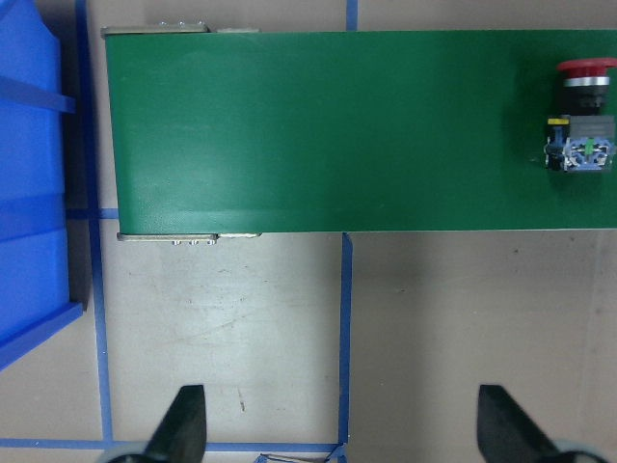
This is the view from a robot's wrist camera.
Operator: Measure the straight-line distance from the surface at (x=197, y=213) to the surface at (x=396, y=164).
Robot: about 6 inches
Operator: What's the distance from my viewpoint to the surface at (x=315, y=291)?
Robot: about 17 inches
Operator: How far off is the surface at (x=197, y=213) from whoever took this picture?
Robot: about 14 inches
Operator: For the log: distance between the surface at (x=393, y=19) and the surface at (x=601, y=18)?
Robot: about 7 inches
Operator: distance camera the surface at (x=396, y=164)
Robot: about 14 inches
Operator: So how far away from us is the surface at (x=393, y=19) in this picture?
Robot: about 16 inches
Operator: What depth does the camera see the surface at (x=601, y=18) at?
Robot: about 16 inches
